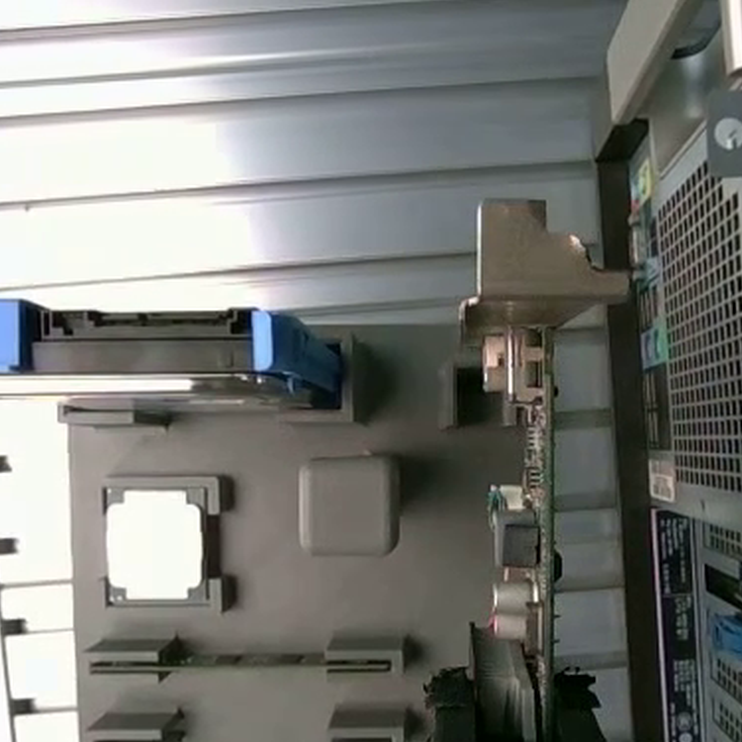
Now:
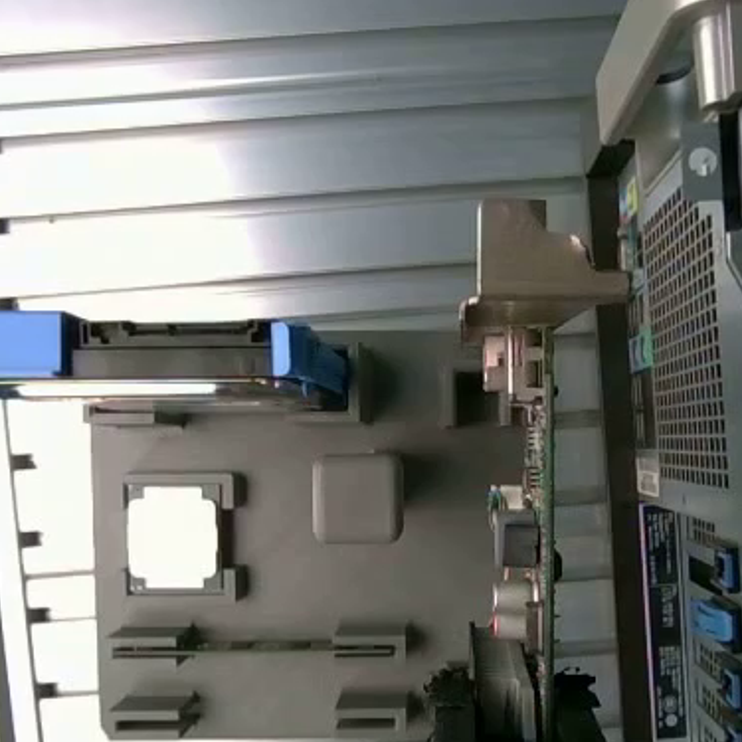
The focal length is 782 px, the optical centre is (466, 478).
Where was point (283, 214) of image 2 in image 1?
[278, 201]
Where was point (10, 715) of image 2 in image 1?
out of view
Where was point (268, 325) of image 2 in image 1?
[248, 314]
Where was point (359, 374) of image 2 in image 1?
[352, 371]
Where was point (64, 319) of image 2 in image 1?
[22, 308]
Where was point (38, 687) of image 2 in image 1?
[13, 703]
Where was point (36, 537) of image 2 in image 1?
[11, 544]
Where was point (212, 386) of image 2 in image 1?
[188, 382]
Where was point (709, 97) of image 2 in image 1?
[737, 62]
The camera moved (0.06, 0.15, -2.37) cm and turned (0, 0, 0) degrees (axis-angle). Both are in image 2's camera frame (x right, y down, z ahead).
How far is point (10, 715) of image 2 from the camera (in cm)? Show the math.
Match in image 1: out of view, so can't triangulate
Estimated depth ≈ 40.6 cm
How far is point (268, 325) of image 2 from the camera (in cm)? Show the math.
Match in image 1: (248, 314)
Lens distortion: small
Without the rotation = (248, 314) rotated by (0, 0, 0) degrees = (248, 314)
Parallax in x = 248 − 268 = -20 px
Pixels from centre = 248 − 466 = -218 px
Depth = (focal length × move right − pixels from centre × move ahead) / parallax = (782 × 0.06 − (-218) × (-2.37)) / (-20) = (46.92 − 516.66) / (-20) = -469.74 / (-20) = 23.5 cm
